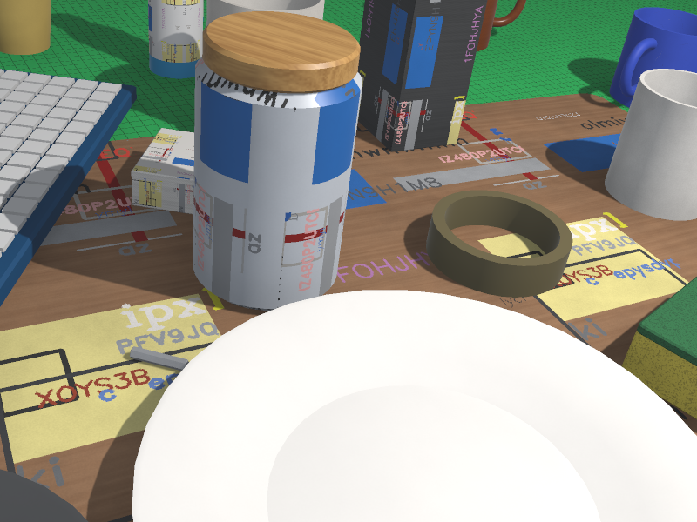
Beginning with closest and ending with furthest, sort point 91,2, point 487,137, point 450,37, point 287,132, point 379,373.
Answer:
point 287,132 < point 379,373 < point 450,37 < point 487,137 < point 91,2

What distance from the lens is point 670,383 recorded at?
0.43 m

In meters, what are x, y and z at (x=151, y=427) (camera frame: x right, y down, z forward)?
(-0.085, 0.072, 0.344)

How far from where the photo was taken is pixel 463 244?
49.9 cm

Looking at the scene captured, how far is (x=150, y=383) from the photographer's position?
40.1 cm

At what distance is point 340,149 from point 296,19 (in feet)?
0.26

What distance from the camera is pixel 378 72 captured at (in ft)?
2.11

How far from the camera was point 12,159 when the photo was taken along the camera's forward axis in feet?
1.75

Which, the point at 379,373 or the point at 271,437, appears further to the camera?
the point at 379,373

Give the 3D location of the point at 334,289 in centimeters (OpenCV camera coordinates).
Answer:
(-0.8, 1.7, 48.5)

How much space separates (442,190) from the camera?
60.5 centimetres

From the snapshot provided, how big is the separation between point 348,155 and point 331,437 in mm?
148

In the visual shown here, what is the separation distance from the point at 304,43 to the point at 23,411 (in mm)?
223

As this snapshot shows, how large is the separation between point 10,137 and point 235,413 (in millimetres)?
305

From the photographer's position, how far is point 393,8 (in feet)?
1.99

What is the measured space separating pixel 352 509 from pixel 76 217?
0.28 m

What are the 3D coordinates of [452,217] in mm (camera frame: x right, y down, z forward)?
(72, -30, 551)

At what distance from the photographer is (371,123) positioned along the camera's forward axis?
66.7 cm

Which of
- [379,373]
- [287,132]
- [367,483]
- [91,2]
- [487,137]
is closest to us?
[367,483]

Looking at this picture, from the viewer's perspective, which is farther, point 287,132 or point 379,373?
point 379,373

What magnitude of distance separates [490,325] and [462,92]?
0.27m

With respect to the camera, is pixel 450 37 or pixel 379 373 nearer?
pixel 379 373

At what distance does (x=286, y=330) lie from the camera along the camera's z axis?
41.6 centimetres
